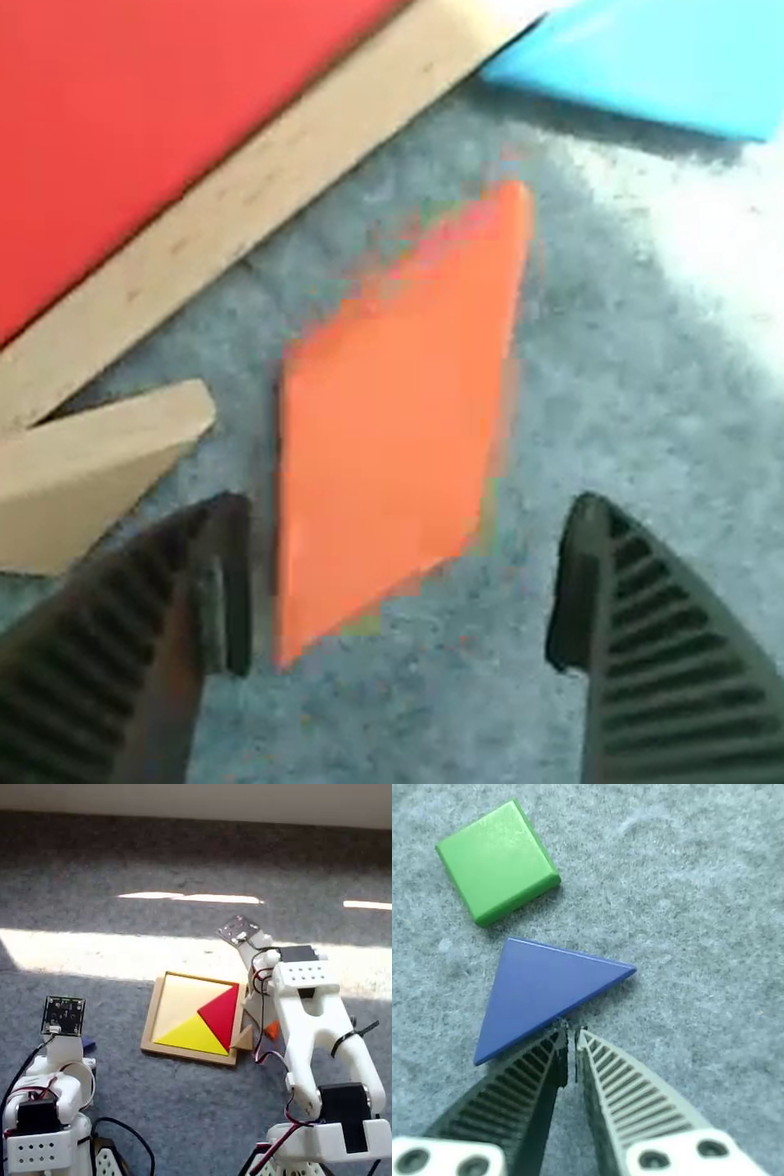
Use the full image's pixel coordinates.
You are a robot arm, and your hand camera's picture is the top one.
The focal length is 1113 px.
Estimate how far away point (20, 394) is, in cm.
13.7
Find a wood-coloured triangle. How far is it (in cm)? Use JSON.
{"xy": [6, 483], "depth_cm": 14.0}
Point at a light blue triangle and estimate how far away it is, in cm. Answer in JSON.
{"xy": [711, 1], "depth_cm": 12.2}
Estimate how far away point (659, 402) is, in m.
0.149
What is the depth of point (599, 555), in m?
0.113
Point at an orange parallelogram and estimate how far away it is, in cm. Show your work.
Location: (402, 416)
Endpoints: (275, 408), (504, 437)
Size in the image = √((504 − 275)² + (437 − 408)²) = 231 px
Real size ≈ 2.9 cm
Distance from the camera = focal length × real size ÷ size in the image = 1113 × 2.9 ÷ 231 = 14.0 cm
